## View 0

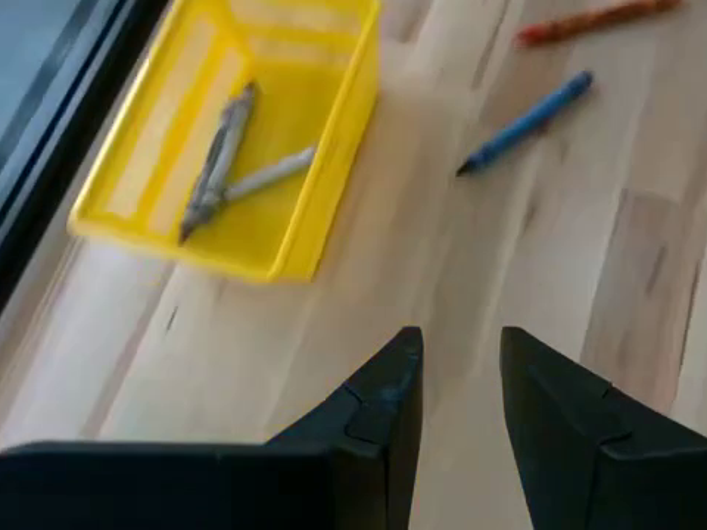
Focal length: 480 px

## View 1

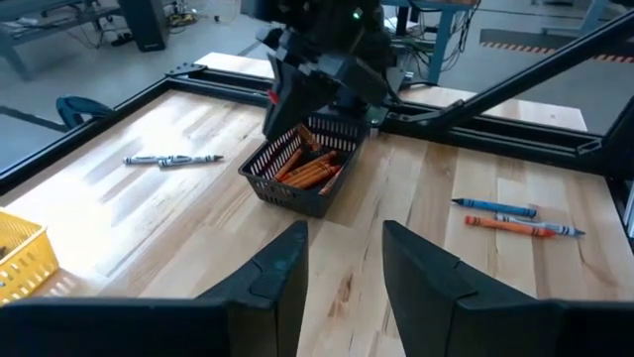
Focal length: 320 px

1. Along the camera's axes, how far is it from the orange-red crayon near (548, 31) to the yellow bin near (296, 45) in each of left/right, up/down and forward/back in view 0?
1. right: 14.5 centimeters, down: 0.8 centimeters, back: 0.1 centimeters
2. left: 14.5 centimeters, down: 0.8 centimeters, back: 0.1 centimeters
2
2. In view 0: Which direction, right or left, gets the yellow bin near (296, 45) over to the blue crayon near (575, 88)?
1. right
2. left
1
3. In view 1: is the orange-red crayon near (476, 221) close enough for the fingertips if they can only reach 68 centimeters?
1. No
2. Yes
2
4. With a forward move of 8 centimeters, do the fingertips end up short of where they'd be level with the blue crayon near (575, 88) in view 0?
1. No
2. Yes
2
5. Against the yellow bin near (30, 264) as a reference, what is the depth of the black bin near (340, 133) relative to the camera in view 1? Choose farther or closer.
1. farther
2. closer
1
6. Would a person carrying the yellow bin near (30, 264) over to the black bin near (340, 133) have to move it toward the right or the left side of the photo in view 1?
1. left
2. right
2
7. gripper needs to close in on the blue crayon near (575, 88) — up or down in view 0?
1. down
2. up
2
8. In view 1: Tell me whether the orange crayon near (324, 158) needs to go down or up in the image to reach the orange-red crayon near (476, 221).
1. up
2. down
2
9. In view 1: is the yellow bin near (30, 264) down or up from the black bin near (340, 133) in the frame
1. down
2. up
1
